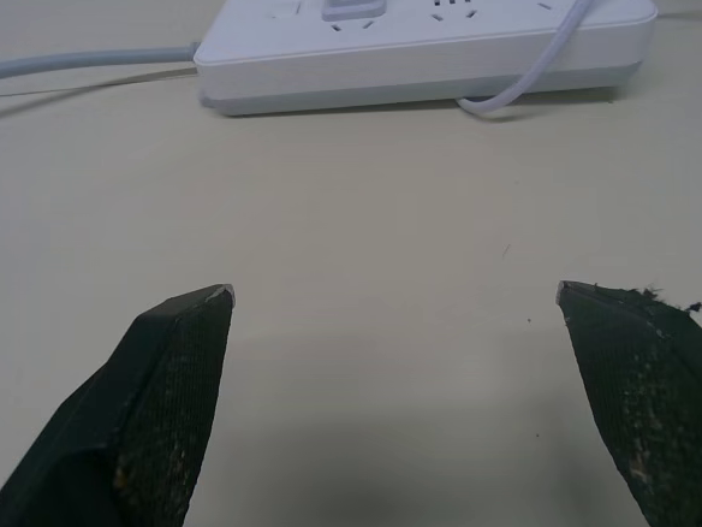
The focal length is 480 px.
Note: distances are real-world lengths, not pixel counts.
pixel (500, 57) distance from pixel (19, 116): 10 in
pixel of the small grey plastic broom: not visible
